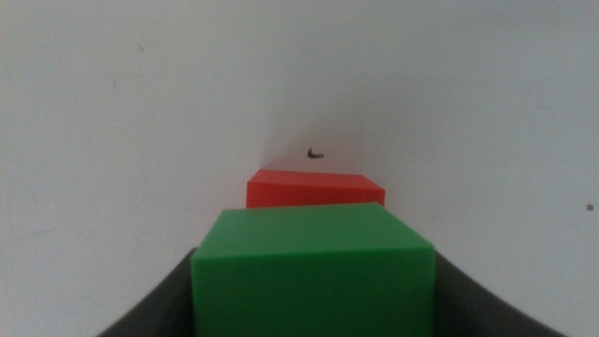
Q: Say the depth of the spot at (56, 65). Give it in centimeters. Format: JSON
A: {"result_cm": 18.9}
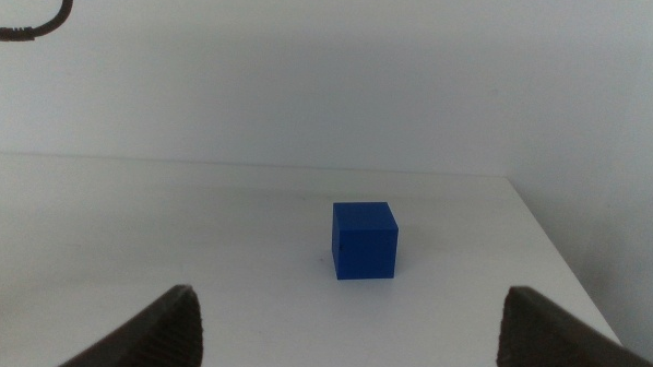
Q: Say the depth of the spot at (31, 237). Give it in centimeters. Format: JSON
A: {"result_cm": 48.1}
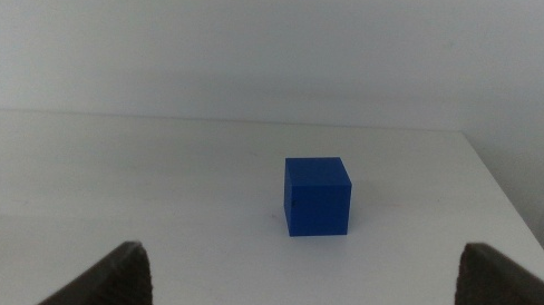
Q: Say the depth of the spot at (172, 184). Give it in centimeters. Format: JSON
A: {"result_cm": 51.1}
